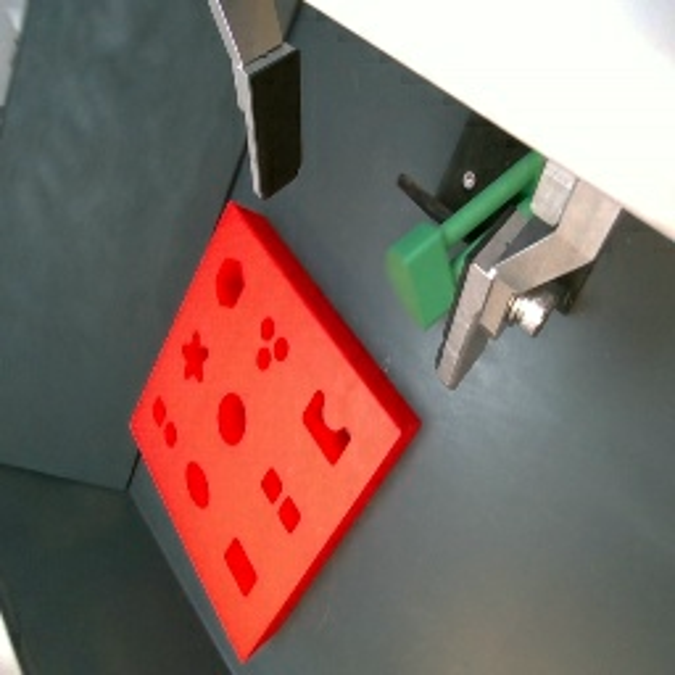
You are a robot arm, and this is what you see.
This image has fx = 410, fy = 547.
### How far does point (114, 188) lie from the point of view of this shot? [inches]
About 17 in.

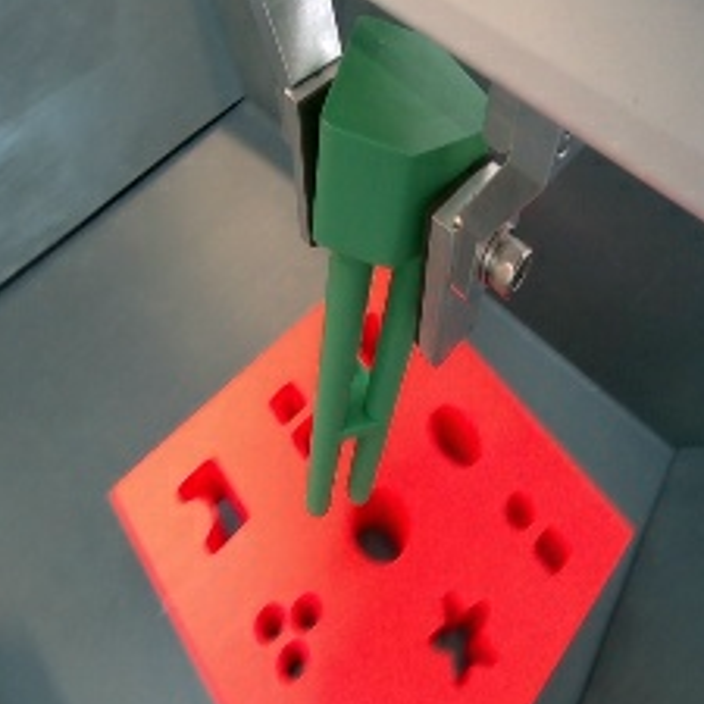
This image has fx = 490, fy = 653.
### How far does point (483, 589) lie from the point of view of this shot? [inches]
About 11 in.

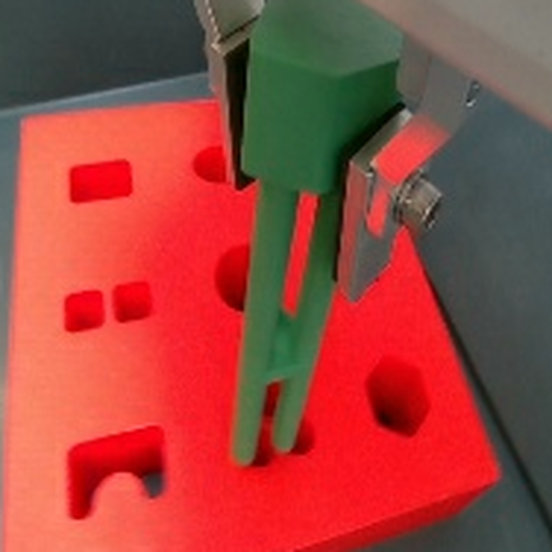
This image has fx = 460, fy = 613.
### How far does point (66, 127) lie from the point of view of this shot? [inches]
About 12 in.

